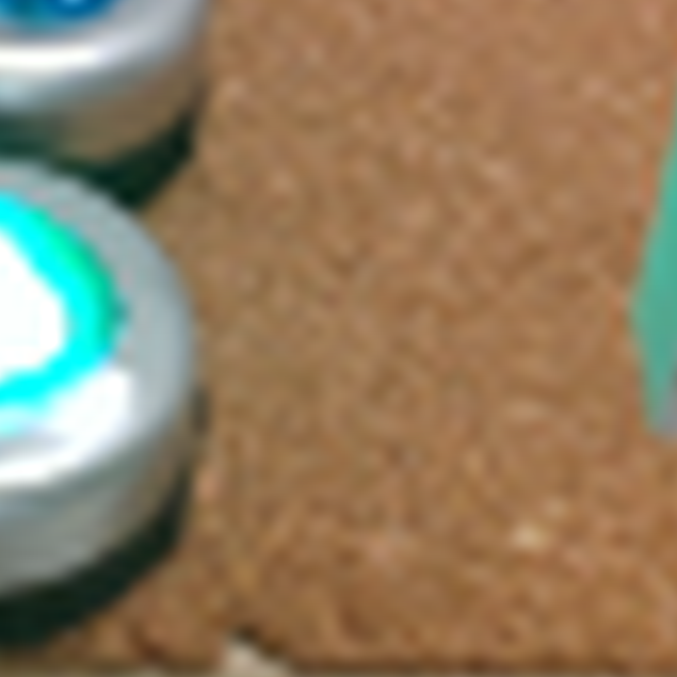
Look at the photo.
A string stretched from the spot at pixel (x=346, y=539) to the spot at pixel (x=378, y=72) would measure 0.111 m.
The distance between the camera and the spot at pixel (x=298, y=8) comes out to 0.346 m.
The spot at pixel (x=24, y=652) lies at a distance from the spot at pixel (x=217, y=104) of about 0.121 m.
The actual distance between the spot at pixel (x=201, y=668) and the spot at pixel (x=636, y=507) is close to 0.077 m.
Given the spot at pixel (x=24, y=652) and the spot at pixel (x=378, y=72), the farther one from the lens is the spot at pixel (x=378, y=72).
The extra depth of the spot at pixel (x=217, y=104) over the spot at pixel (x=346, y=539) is 0.059 m.
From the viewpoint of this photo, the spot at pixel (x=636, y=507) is 0.278 m away.
